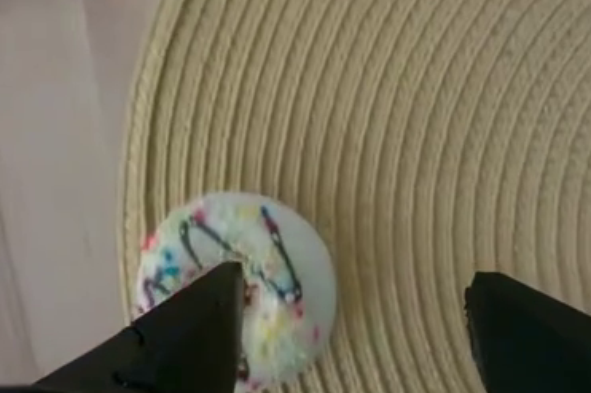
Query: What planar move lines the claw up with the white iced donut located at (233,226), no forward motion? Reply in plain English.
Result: 0.029 meters left and 0.008 meters up to line up with the white iced donut located at (233,226).
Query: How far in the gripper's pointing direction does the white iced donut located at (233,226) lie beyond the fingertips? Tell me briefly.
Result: Estimated 0.013 meters.
